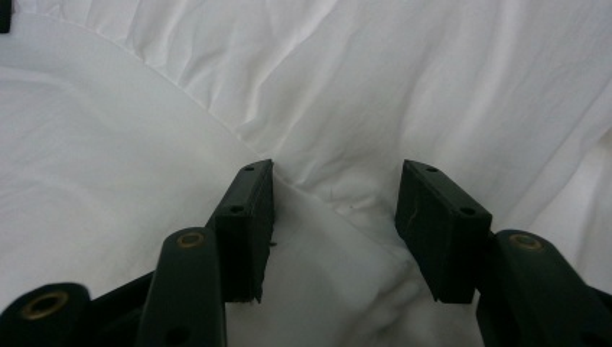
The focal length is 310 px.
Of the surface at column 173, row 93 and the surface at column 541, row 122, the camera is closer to the surface at column 541, row 122.
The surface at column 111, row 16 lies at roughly 17.9 centimeters from the camera.
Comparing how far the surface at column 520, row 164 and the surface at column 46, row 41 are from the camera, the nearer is the surface at column 520, row 164.
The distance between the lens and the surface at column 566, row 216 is 9.7 centimeters.
